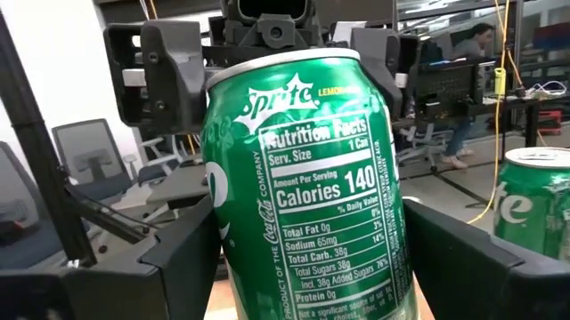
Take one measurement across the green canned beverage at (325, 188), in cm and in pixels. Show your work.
Actual size ≈ 5.6 cm
Endpoints: (213, 205), (397, 178)
Apparent size = √((397 − 213)² + (205 − 178)²) = 186 px
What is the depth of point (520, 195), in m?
0.23
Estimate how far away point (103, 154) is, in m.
2.98
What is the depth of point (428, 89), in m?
2.10
